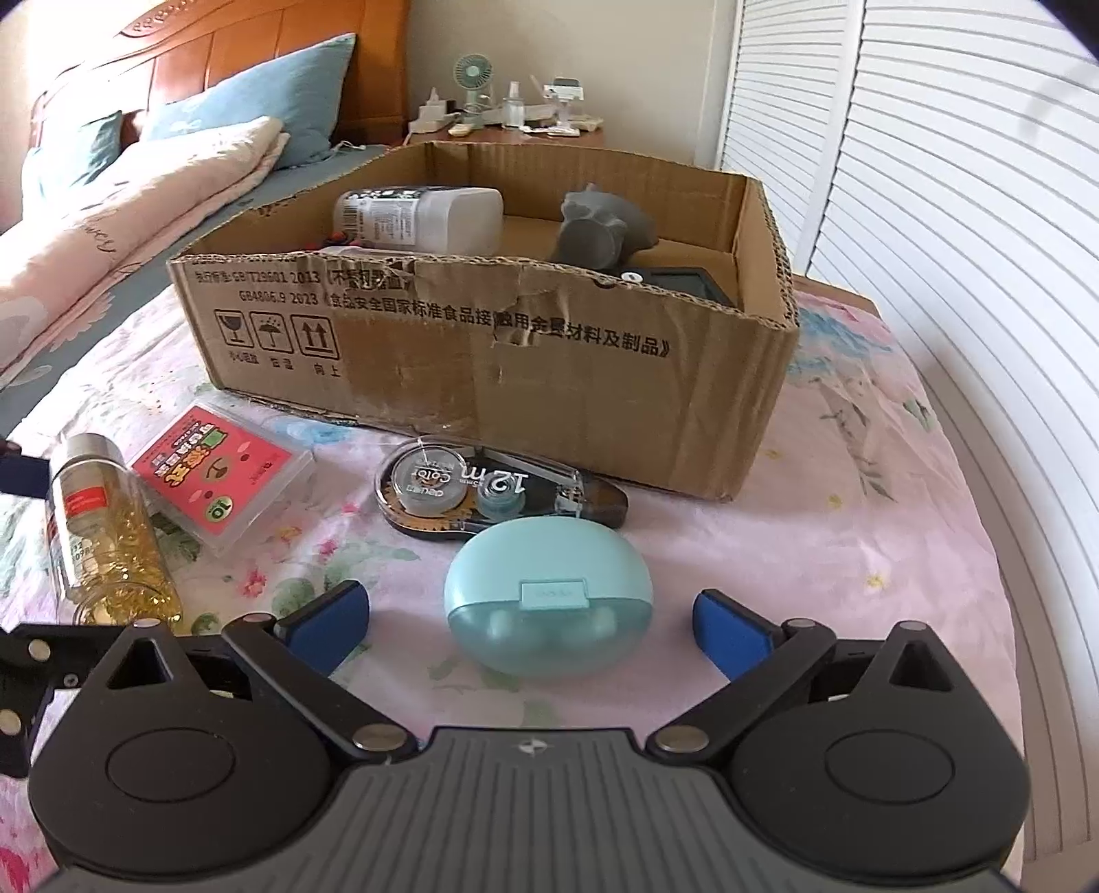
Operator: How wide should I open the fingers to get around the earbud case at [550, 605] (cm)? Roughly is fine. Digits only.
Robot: 6
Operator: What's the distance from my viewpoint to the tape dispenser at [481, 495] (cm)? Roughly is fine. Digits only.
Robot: 17
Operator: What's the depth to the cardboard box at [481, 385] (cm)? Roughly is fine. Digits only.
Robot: 17
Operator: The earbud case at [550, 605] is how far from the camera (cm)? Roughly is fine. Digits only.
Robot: 13
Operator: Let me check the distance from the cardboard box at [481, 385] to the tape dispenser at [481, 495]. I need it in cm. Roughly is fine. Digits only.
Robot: 4
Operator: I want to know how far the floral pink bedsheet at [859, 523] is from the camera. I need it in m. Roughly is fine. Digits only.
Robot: 0.17
